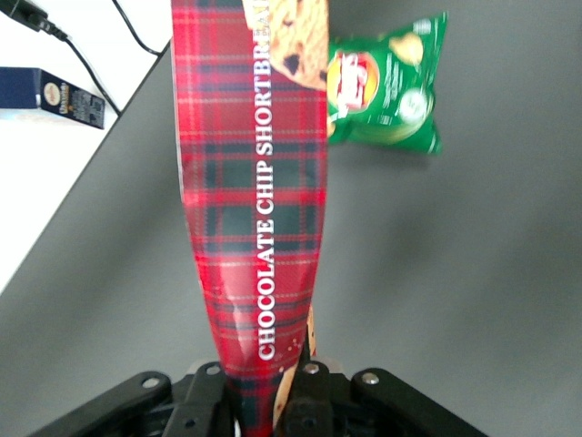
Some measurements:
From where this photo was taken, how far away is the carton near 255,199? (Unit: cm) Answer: around 9.6 cm
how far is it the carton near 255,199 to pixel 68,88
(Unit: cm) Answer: around 46.4 cm
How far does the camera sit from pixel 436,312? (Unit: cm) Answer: around 49.9 cm
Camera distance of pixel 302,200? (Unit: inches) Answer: around 3.8 in
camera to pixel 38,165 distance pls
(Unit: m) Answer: around 0.513 m
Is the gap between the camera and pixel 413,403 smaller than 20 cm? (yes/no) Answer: yes
